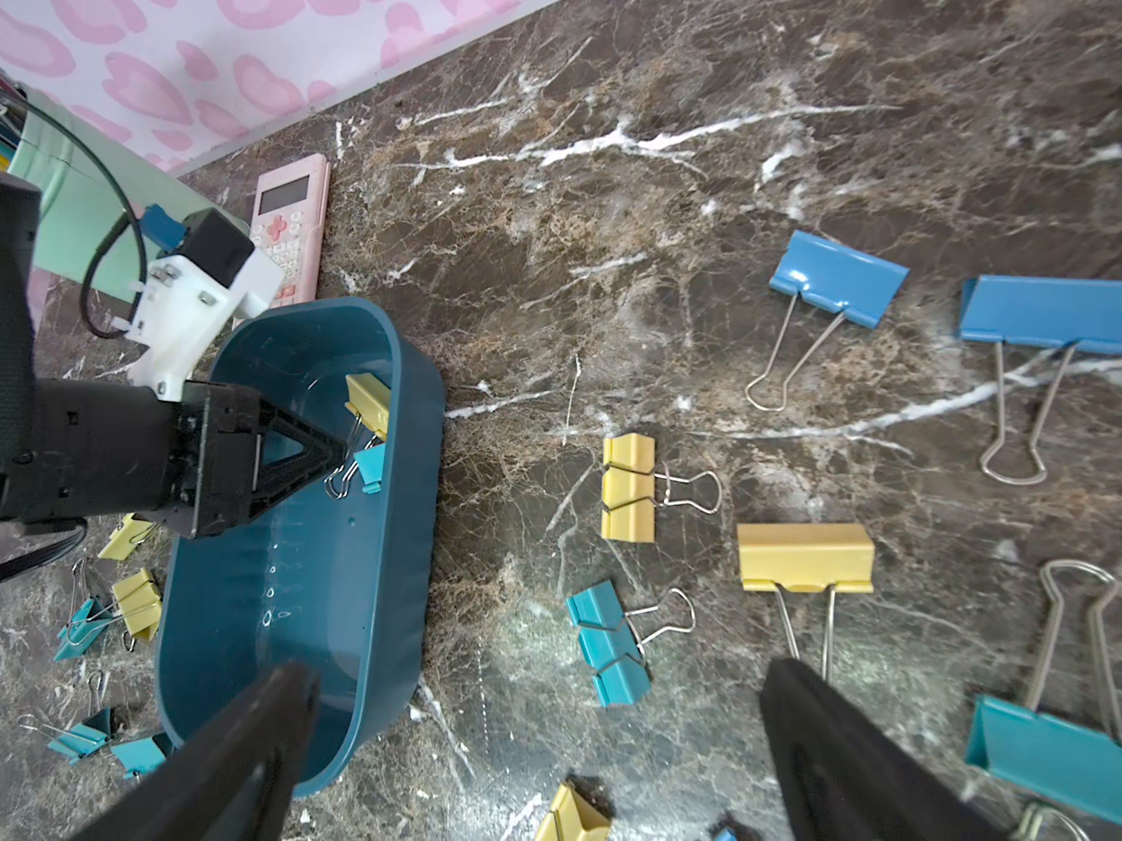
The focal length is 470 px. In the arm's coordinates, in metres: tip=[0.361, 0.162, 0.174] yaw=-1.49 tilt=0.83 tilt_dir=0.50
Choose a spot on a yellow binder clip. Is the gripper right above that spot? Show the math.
Yellow binder clip: at (794, 556)
Spot straight below the gripper: (663, 617)
Gap right in the image ≈ 0.060 m
Gap up in the image ≈ 0.027 m
Image right, in the arm's axes = (cos(yaw), sin(yaw)) = (cos(-1.49), sin(-1.49)) = (0.081, -0.997)
Image up, in the arm's axes = (-sin(yaw), cos(yaw)) = (0.997, 0.081)
Move = gap right × image right + gap up × image up = 0.060 × (0.081, -0.997) + 0.027 × (0.997, 0.081) = (0.032, -0.058) m
Target = tip + move = (0.361, 0.162) + (0.032, -0.058) = (0.393, 0.104) m
Distance to move = √(0.032² + (-0.058)²) = 0.066 m
Lined up (within 0.02 m)? 0.066 ≥ 0.02, so no
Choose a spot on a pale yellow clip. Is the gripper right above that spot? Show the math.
Pale yellow clip: at (135, 591)
Spot straight below the gripper: (663, 617)
Gap right in the image ≈ -0.423 m
Gap up in the image ≈ 0.001 m
Image right, in the arm's axes = (cos(yaw), sin(yaw)) = (cos(-1.49), sin(-1.49)) = (0.081, -0.997)
Image up, in the arm's axes = (-sin(yaw), cos(yaw)) = (0.997, 0.081)
Move = gap right × image right + gap up × image up = -0.423 × (0.081, -0.997) + 0.001 × (0.997, 0.081) = (-0.033, 0.422) m
Target = tip + move = (0.361, 0.162) + (-0.033, 0.422) = (0.328, 0.584) m
Distance to move = √((-0.033)² + 0.422²) = 0.423 m
Lined up (within 0.02 m)? 0.423 ≥ 0.02, so no
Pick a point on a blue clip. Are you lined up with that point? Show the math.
Blue clip: at (1089, 769)
Spot straight below the gripper: (663, 617)
Gap right in the image ≈ 0.143 m
Gap up in the image ≈ -0.040 m
Image right, in the arm's axes = (cos(yaw), sin(yaw)) = (cos(-1.49), sin(-1.49)) = (0.081, -0.997)
Image up, in the arm's axes = (-sin(yaw), cos(yaw)) = (0.997, 0.081)
Move = gap right × image right + gap up × image up = 0.143 × (0.081, -0.997) + (-0.040) × (0.997, 0.081) = (-0.028, -0.146) m
Target = tip + move = (0.361, 0.162) + (-0.028, -0.146) = (0.333, 0.016) m
Distance to move = √((-0.028)² + (-0.146)²) = 0.149 m
Lined up (within 0.02 m)? 0.149 ≥ 0.02, so no
